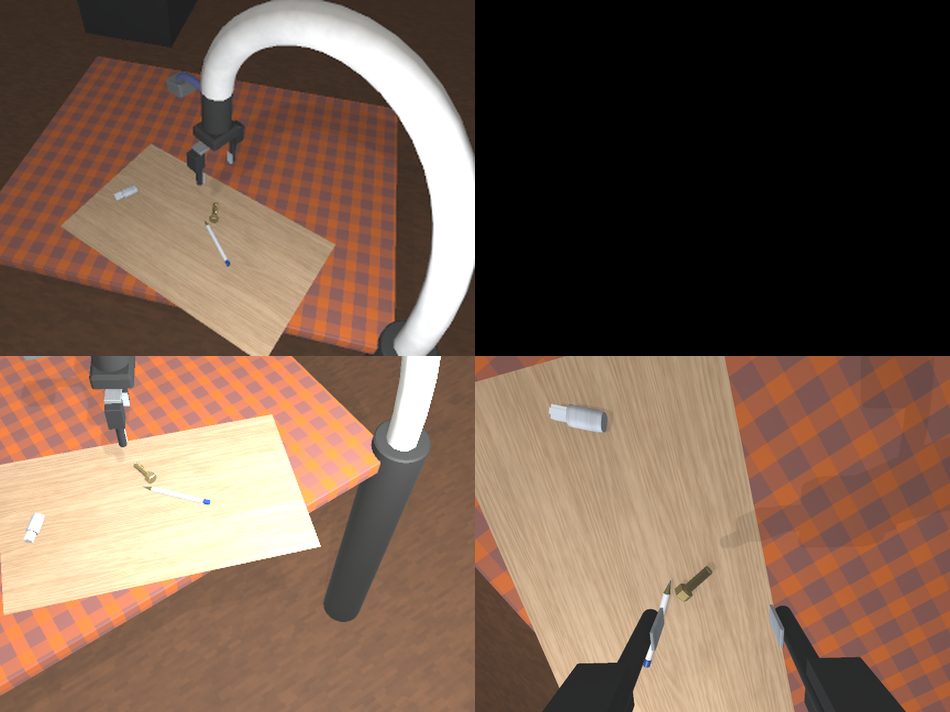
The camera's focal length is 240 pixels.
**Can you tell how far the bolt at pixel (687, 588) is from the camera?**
I'd estimate 0.236 meters.

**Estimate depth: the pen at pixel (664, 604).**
About 0.245 meters.

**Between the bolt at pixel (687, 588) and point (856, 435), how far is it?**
Estimated: 0.211 meters.

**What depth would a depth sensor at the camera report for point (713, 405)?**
The depth is 0.212 meters.

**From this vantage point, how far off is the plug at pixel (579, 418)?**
It's about 0.203 meters away.

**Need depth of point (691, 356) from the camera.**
Looks like 0.204 meters.

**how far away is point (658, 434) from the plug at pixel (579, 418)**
I get 0.066 meters.

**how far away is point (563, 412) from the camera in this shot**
About 0.203 meters from the camera.

